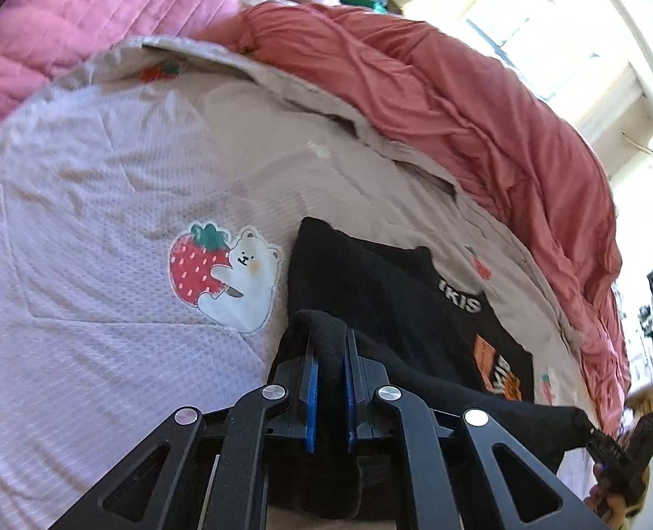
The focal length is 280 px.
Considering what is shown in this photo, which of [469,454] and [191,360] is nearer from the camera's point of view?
[469,454]

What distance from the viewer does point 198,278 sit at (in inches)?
7.32

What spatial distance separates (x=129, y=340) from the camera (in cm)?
13.6

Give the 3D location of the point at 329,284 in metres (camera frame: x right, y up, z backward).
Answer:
(0.002, -0.015, -0.212)

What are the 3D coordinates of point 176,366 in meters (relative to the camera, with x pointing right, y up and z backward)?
(-0.091, -0.061, -0.144)

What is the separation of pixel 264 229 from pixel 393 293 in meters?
0.124

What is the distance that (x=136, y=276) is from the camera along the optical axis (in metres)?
0.160

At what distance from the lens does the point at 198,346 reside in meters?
0.160

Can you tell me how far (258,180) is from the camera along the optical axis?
26.2 cm

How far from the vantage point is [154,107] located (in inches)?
9.26

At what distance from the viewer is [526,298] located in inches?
19.43

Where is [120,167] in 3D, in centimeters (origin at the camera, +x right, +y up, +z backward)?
(-18.0, 8.7, -18.7)

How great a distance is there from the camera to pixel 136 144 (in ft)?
0.675

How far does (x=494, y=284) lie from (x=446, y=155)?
27.9 centimetres

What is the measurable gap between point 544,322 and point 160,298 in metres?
0.714

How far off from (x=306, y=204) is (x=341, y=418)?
22.6cm

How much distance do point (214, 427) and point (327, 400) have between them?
0.044 m

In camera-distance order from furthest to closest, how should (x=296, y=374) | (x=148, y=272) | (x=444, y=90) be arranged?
(x=444, y=90)
(x=148, y=272)
(x=296, y=374)

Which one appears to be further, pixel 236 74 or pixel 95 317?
pixel 236 74

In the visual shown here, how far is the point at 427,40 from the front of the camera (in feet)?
1.364

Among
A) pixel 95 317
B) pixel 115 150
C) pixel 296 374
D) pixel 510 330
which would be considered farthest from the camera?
pixel 510 330

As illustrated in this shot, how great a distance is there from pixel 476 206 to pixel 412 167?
17.3cm

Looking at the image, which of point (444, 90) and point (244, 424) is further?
point (444, 90)
